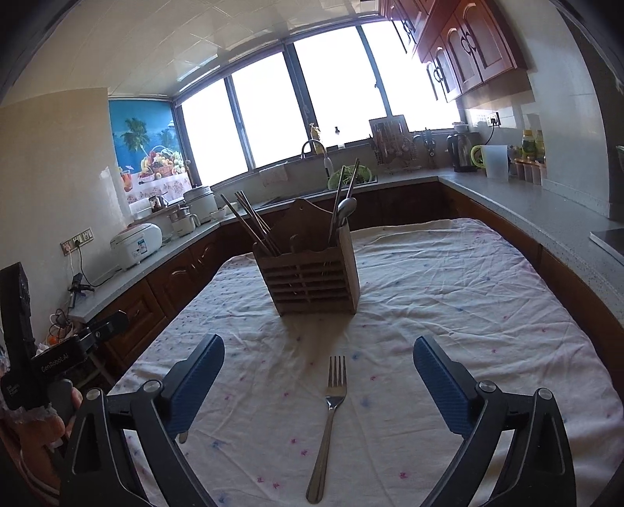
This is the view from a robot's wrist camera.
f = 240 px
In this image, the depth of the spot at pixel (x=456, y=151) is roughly 3.5 ft.
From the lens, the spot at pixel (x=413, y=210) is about 4.1 ft away.
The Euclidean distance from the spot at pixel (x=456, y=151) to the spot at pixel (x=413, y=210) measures 1.4 ft.
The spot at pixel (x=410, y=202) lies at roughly 4.0 ft from the camera.
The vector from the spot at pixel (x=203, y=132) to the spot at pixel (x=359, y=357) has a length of 8.4 ft.
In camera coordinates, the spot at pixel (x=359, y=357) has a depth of 0.9 ft.
